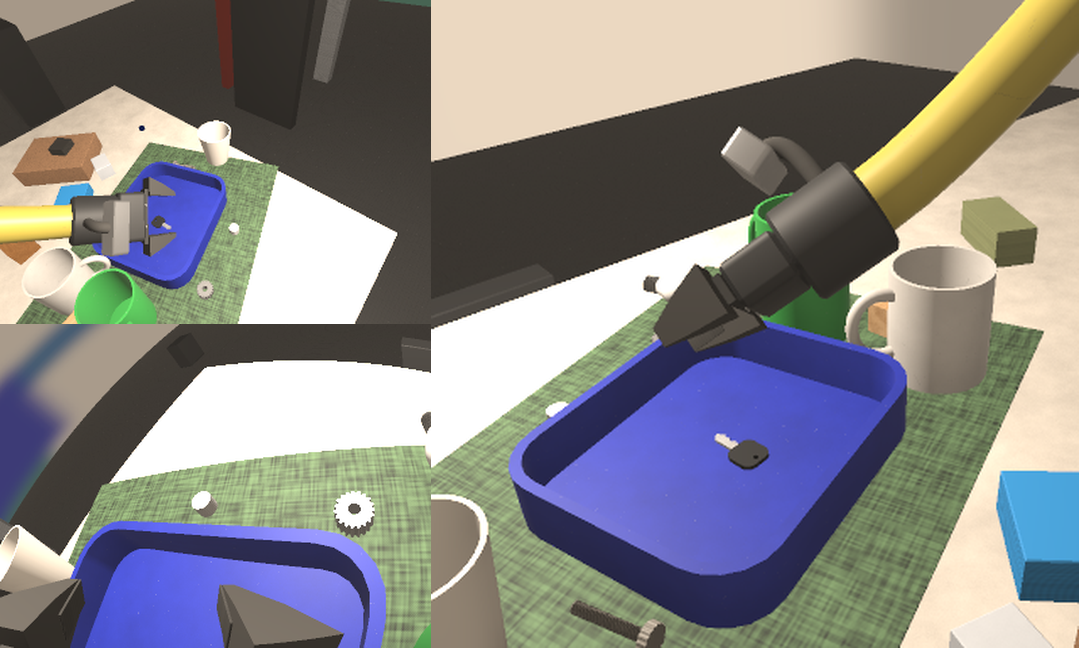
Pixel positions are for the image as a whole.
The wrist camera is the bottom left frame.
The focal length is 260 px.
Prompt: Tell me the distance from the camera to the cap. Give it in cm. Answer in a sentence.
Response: I'd say 21.6 cm.

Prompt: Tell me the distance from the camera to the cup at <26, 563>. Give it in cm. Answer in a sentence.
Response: I'd say 23.1 cm.

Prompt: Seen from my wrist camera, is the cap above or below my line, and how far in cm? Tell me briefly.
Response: 1.5 cm up in the wrist view.

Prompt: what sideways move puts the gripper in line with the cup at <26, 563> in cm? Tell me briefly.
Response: Best guess: 13.8 cm left.

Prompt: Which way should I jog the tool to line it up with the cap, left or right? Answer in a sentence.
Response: It's right for the cap.

